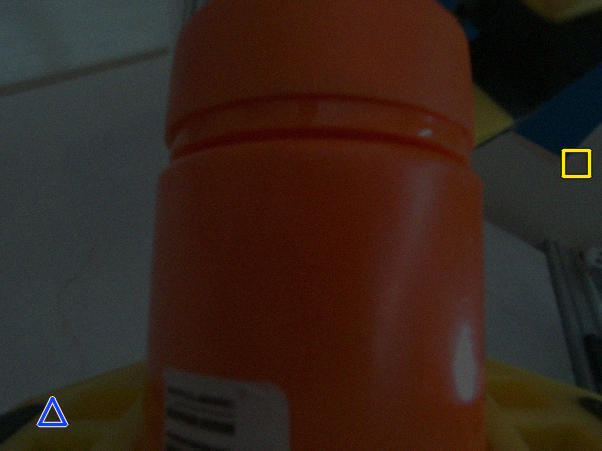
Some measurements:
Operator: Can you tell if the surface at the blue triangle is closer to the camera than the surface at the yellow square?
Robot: yes
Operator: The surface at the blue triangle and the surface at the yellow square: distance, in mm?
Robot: about 700 mm
